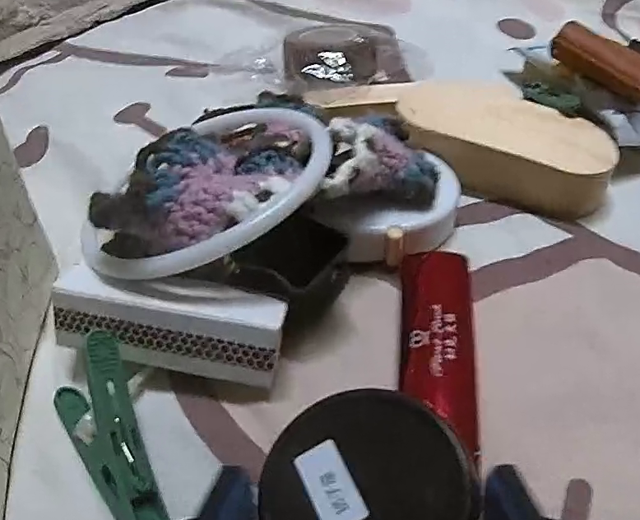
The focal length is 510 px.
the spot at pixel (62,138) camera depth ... 9 inches
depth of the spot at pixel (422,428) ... 4 inches
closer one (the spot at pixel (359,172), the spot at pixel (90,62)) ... The spot at pixel (359,172)
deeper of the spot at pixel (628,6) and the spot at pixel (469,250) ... The spot at pixel (628,6)
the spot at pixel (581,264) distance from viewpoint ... 6 inches
